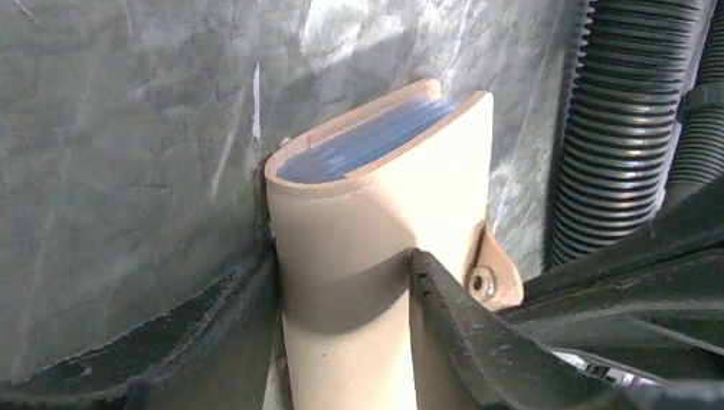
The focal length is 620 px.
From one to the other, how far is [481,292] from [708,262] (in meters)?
0.06

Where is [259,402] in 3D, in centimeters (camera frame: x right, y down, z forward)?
(-2.1, 4.0, 12.8)

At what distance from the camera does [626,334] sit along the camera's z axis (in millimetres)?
176

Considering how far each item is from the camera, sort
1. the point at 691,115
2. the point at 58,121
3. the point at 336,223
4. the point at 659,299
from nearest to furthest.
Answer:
the point at 58,121
the point at 336,223
the point at 659,299
the point at 691,115

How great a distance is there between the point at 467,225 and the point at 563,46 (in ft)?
0.46

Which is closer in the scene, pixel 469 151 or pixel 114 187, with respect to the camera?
pixel 114 187

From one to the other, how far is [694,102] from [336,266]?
47.5 cm

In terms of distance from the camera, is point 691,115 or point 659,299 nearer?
point 659,299

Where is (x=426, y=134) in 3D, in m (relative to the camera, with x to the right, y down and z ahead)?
(0.015, -0.016, 0.143)

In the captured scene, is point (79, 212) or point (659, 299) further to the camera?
point (659, 299)

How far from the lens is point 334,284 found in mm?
140

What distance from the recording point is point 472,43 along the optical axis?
207mm

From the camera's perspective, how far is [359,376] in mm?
157

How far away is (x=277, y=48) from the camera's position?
0.448 feet

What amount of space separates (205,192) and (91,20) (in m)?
0.04

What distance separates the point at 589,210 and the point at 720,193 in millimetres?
138

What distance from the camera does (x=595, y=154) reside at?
27.9 centimetres

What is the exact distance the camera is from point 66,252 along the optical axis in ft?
0.36

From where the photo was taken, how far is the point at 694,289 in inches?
5.95

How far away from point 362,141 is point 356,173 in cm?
2.2

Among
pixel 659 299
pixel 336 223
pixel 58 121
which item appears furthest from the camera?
pixel 659 299

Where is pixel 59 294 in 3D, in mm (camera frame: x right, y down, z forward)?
(-54, 16, 111)

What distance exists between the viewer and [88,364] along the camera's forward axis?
7.9cm
